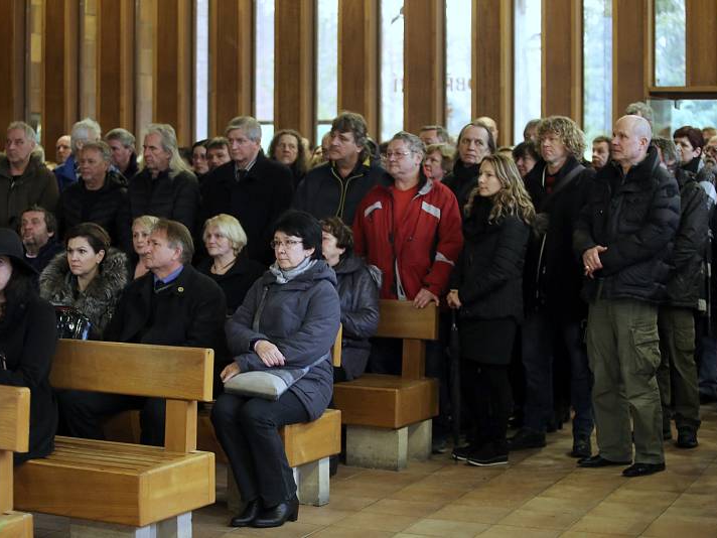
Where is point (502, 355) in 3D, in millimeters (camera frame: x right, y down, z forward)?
(736, 441, 12858)

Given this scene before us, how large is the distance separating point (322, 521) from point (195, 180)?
17.3 feet

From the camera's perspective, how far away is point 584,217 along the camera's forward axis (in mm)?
12697

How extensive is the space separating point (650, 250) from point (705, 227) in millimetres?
1081

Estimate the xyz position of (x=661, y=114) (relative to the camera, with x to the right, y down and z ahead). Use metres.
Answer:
(2.60, -1.33, 21.55)

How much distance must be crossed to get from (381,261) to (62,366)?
376 cm

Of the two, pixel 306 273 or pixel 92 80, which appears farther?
pixel 92 80

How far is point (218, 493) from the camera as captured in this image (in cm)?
1173

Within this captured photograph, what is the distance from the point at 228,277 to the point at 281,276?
1.61 meters

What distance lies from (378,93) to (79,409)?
1313 cm

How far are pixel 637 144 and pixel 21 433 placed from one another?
15.7 ft

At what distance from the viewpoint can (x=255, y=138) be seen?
15116mm

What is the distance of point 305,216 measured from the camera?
11224 mm

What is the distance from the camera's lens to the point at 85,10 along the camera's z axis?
27.4 m

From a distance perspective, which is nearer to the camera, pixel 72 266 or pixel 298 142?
pixel 72 266

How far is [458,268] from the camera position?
1333 cm

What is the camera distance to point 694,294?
43.5 feet

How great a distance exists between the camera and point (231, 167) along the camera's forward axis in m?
15.3

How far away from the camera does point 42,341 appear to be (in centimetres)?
952

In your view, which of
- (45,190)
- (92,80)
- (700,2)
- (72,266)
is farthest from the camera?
(92,80)

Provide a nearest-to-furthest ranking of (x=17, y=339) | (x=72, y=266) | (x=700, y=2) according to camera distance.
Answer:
(x=17, y=339) < (x=72, y=266) < (x=700, y=2)

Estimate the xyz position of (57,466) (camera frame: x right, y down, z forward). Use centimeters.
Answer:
(-112, 74, 937)

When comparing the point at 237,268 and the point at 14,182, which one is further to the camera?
the point at 14,182
